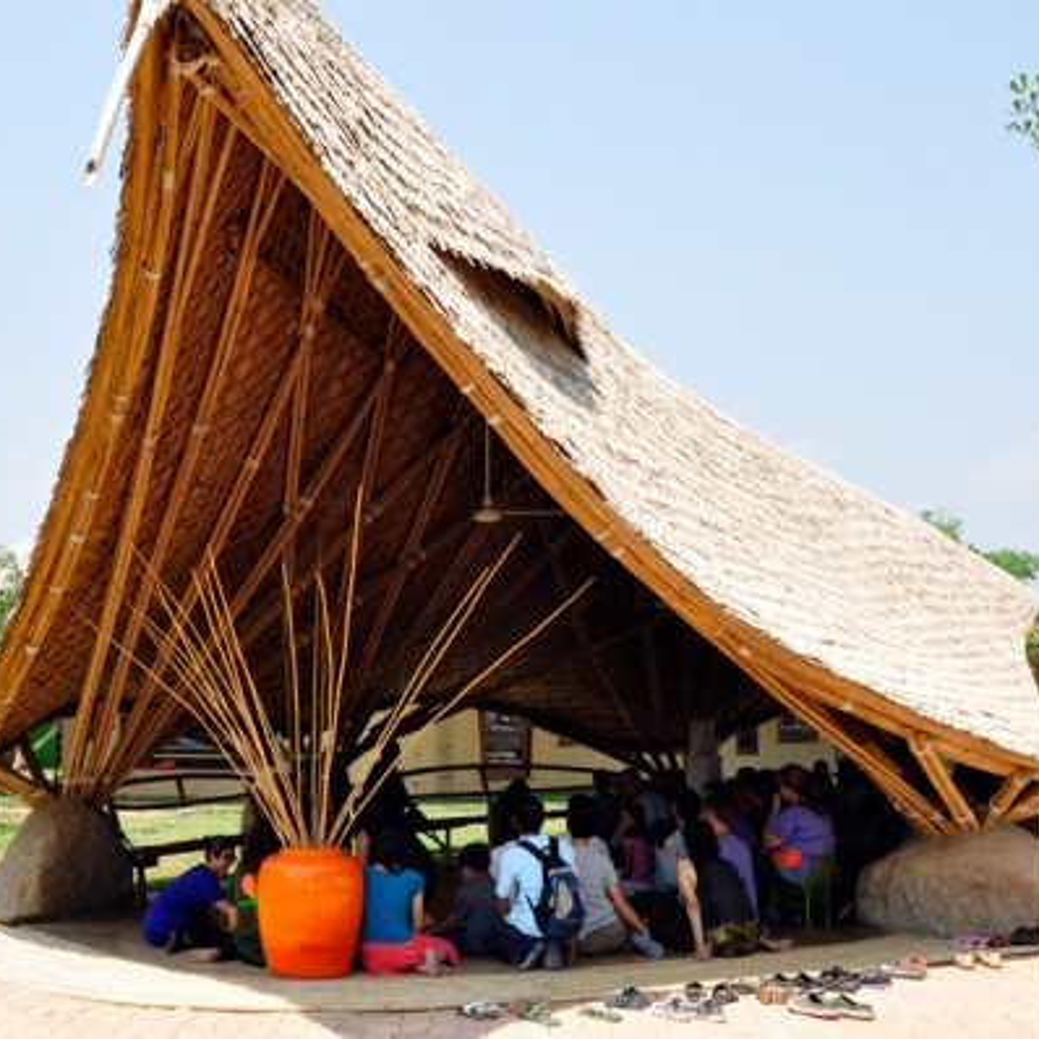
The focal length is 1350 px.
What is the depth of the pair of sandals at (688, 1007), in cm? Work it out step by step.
Edge pixels: (652, 1006), (723, 1008)
Physical size ≈ 28.1 cm
Apparent size = √((723 - 652)² + (1008 - 1006)²) = 71 px
Distance from the camera = focal length · physical size / apparent size = 1350 · 28.1 / 71 = 534.3 cm
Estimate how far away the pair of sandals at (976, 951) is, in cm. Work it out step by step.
Edge pixels: (951, 947), (1002, 947)
Physical size ≈ 24.0 cm
Apparent size = 1002 - 951 = 51 px
Distance from the camera = focal length · physical size / apparent size = 1350 · 24.0 / 51 = 635.3 cm
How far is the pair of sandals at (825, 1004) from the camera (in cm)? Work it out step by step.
Edge pixels: (786, 1004), (874, 1008)
Physical size ≈ 34.9 cm
Apparent size = √((874 - 786)² + (1008 - 1004)²) = 88 px
Distance from the camera = focal length · physical size / apparent size = 1350 · 34.9 / 88 = 535.4 cm
